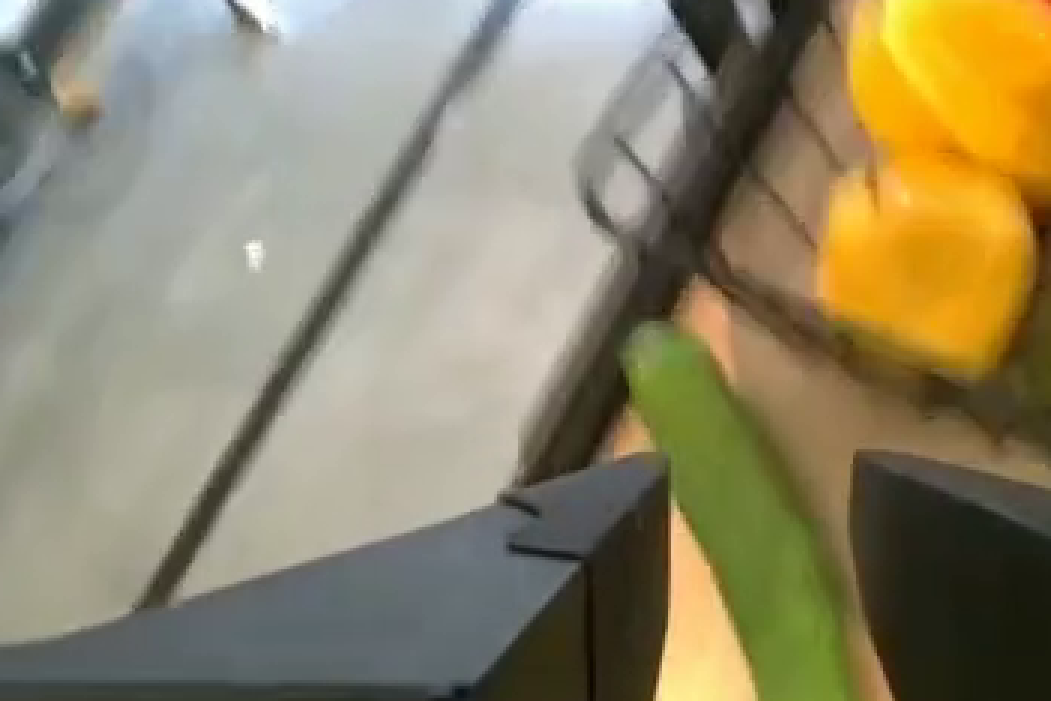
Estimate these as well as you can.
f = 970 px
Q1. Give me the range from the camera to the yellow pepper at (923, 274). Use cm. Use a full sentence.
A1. In this image, the depth of the yellow pepper at (923, 274) is roughly 28.9 cm.

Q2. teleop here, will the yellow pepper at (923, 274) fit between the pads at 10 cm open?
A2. Yes

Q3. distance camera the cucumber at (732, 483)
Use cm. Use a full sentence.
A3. The camera sees the cucumber at (732, 483) at a depth of 32.3 cm.

